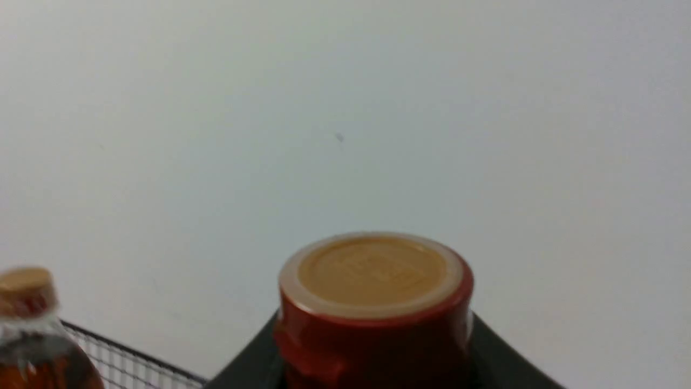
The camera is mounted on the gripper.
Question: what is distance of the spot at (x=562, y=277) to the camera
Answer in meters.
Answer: Roughly 0.351 m.

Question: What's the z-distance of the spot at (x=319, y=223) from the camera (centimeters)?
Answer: I'd estimate 42.1 cm.

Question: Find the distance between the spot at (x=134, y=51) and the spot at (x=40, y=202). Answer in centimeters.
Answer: They're about 23.8 cm apart.

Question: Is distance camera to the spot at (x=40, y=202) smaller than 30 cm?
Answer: No.

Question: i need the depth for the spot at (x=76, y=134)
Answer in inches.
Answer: 20.1 in from the camera.

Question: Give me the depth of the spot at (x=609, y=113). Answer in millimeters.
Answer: Maybe 314 mm.

